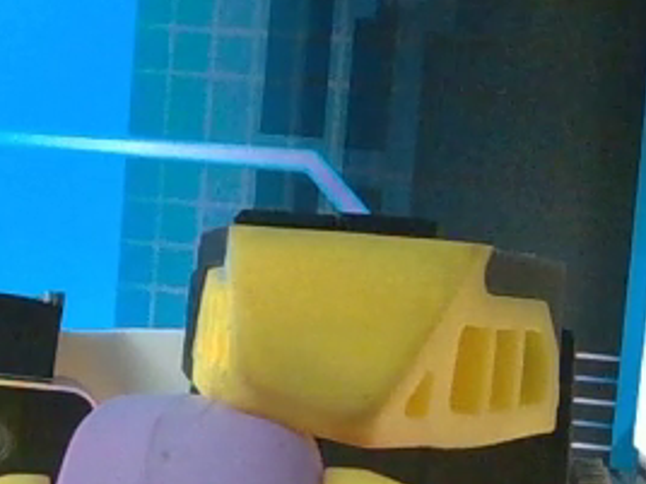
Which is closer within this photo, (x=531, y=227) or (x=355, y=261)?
(x=355, y=261)

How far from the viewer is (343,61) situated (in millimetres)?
780

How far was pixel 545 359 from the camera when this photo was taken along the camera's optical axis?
138 millimetres

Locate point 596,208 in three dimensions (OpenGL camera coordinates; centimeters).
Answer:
(21.6, 2.9, -79.9)

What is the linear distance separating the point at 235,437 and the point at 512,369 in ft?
0.17

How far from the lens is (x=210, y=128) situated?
78.2 centimetres

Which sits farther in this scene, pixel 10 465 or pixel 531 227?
pixel 531 227

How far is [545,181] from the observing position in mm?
795

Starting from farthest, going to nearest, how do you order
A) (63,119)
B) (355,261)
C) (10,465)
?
1. (63,119)
2. (10,465)
3. (355,261)

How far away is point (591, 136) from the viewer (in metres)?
0.79

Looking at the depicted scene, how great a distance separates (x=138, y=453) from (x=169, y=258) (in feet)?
2.34

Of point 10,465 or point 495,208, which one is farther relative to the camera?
point 495,208

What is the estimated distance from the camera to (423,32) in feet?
2.56

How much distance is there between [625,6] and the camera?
2.579 feet

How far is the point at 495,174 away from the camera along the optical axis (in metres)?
0.79

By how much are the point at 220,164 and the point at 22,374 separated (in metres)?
0.61

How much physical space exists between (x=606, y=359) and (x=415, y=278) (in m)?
0.73

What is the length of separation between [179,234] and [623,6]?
15.83 inches

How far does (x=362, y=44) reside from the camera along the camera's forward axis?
78.0 cm

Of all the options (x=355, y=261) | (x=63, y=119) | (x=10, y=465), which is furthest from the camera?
(x=63, y=119)

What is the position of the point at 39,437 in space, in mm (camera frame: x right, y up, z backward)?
(-53, -37, -175)

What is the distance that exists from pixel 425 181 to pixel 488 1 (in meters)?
0.15

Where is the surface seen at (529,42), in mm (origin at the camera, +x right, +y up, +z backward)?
(163, 162, -785)
